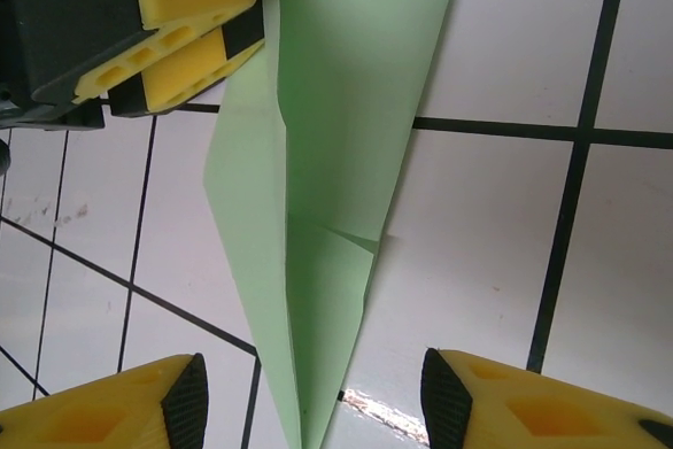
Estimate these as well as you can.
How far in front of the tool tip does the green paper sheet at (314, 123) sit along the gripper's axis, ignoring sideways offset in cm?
10.6cm along the approach axis.

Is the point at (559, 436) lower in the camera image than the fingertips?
Yes.

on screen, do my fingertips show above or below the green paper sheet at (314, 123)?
In the 2D image, the fingertips are below the green paper sheet at (314, 123).

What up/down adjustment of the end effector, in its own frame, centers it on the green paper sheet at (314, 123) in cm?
Roughly 2.3cm up.

